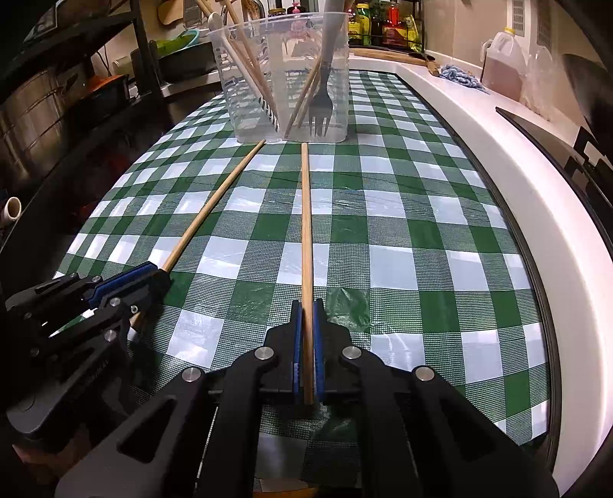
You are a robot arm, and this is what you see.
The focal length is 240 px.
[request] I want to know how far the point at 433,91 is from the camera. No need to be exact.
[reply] It's 11 in away.
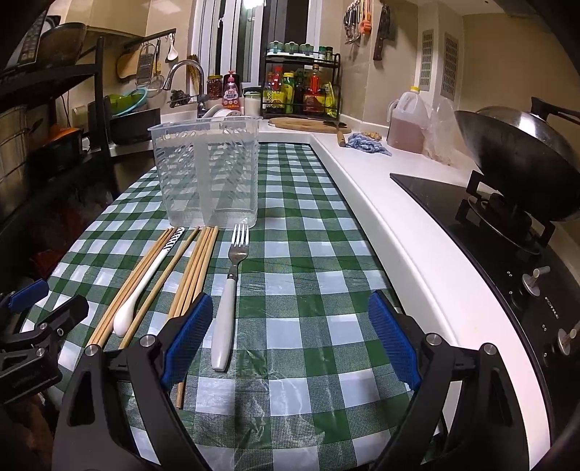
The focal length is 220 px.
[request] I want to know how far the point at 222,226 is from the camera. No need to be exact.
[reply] It's 12 in away.
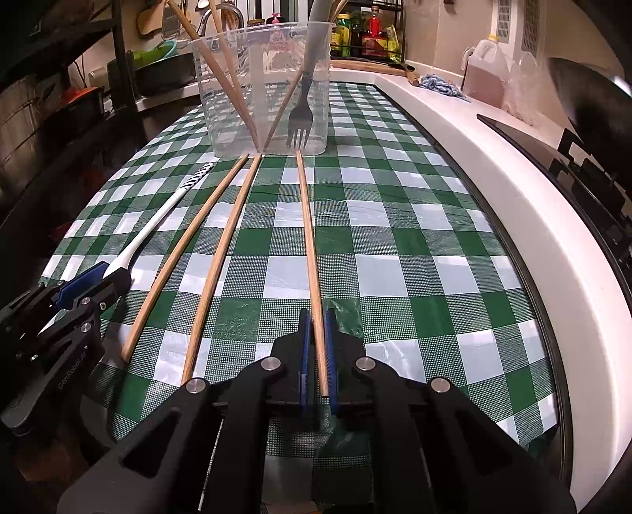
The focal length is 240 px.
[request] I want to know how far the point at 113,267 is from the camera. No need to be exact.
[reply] It's 5 in away.
